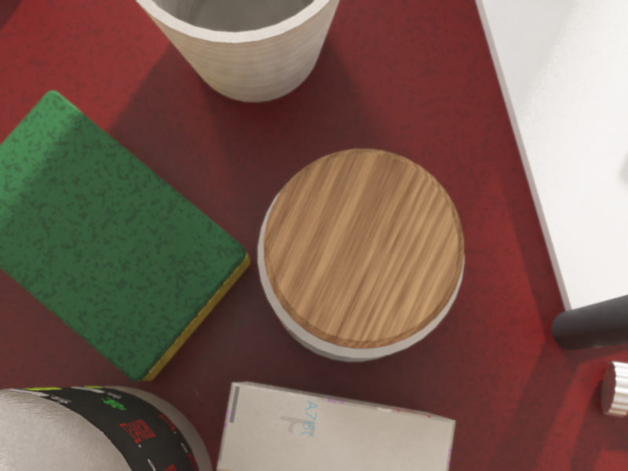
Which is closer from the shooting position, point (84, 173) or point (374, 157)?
point (374, 157)

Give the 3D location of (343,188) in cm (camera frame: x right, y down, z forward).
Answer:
(0.9, -1.4, 31.4)

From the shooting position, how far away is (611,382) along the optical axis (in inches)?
15.27

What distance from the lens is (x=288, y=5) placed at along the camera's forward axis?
415 mm

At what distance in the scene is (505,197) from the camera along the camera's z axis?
409 millimetres

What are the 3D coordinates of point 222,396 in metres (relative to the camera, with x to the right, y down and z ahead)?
(-0.034, 0.060, 0.399)

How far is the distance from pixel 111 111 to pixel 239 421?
0.501ft

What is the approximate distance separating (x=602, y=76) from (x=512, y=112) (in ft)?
0.12

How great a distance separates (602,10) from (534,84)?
3.9 cm

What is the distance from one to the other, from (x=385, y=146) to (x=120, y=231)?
106 millimetres

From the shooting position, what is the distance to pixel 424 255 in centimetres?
31.1

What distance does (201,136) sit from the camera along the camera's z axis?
16.22 inches

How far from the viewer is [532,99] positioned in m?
0.40

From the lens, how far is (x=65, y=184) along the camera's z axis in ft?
1.24

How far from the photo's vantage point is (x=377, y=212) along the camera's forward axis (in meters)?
0.31

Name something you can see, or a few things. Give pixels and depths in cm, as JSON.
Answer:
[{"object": "sponge", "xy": [107, 239], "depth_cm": 37.6}]

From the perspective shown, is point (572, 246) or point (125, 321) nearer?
point (125, 321)

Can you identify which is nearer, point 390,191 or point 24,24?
point 390,191
